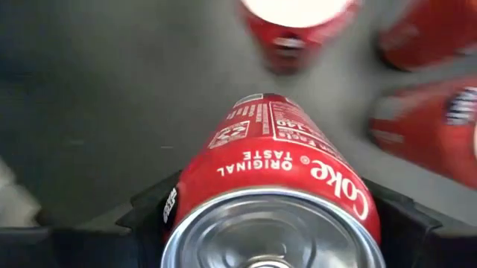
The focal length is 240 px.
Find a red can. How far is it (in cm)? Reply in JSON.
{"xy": [272, 189], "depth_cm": 6.0}
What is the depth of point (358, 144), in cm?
23.1
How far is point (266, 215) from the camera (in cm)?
6.5
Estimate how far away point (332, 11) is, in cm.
11.4
